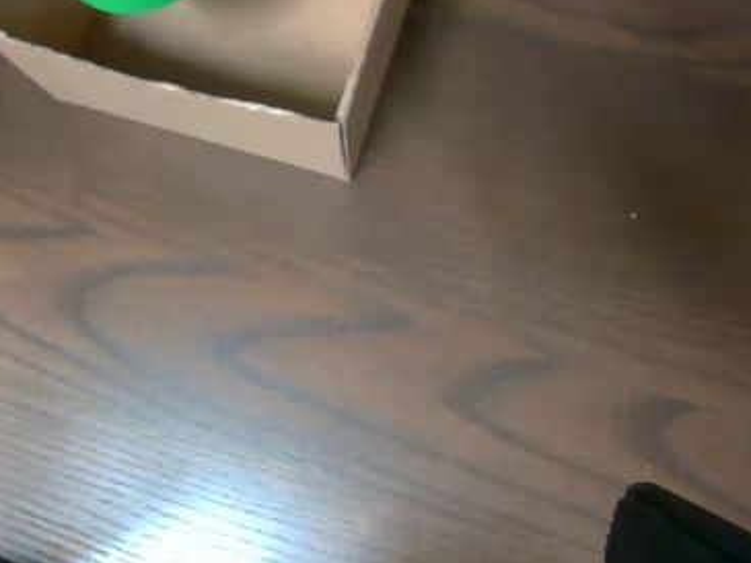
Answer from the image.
If the image were cropped to keep only x < width / 2, would the part of the box at (245, 68) be cut out?
[A] yes
[B] no
Answer: B
Of left or right, which half of the picture contains the part of the box at (245, 68)?
[A] right
[B] left
Answer: B
